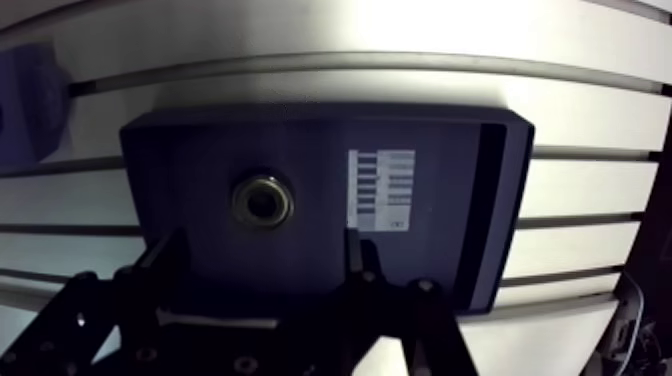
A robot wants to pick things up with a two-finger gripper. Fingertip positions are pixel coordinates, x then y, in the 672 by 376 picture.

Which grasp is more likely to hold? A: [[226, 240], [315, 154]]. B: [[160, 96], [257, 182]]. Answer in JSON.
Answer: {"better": "A", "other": "finger_hits_object"}

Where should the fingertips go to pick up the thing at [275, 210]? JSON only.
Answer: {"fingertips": [[215, 177], [311, 219]]}

